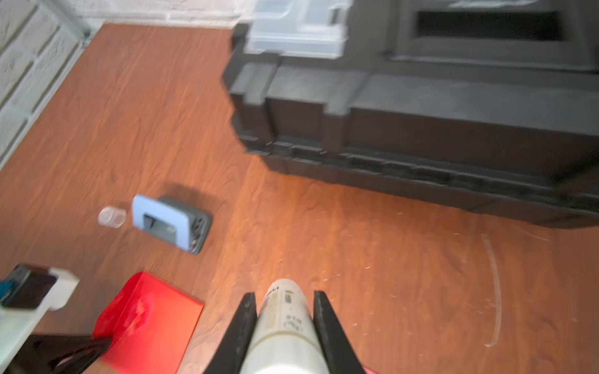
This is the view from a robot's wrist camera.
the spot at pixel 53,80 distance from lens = 51.0 centimeters
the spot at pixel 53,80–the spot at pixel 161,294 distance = 63.6 centimeters
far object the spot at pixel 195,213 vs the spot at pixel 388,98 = the spot at pixel 195,213
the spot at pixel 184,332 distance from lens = 27.0 centimeters
